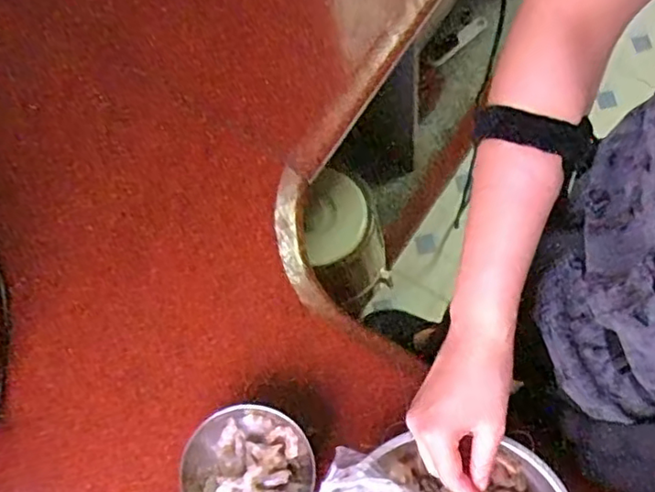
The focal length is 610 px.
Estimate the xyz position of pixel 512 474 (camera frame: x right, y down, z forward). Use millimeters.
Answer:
(153, 189, 473)

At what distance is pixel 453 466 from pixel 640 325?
0.175m

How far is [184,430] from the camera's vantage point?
1.907 feet

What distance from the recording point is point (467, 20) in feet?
4.820

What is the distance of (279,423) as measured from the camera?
1.761 feet

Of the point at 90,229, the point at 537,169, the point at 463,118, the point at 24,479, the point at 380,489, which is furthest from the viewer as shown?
the point at 463,118

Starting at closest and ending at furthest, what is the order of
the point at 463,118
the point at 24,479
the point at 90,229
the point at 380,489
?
the point at 380,489 < the point at 24,479 < the point at 90,229 < the point at 463,118

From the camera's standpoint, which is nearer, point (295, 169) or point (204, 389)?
point (204, 389)

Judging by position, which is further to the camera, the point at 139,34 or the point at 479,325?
the point at 139,34

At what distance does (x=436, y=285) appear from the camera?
1437mm

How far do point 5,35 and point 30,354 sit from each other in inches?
13.40

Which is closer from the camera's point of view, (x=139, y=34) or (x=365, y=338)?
(x=365, y=338)

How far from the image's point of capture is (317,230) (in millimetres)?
1051

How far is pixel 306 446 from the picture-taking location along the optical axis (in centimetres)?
53.7

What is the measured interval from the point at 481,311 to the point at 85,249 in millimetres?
431

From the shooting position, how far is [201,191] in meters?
0.656

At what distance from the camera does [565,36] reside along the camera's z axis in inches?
14.14

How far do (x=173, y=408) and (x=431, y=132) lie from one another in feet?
3.266

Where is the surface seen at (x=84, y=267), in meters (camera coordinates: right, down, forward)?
(-0.241, 0.026, 0.654)

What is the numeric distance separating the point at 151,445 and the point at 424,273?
965 mm

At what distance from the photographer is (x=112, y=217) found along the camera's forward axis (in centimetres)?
66.1

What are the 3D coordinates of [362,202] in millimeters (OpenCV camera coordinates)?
(64, -71, 1081)

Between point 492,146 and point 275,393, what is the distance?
32.2 centimetres
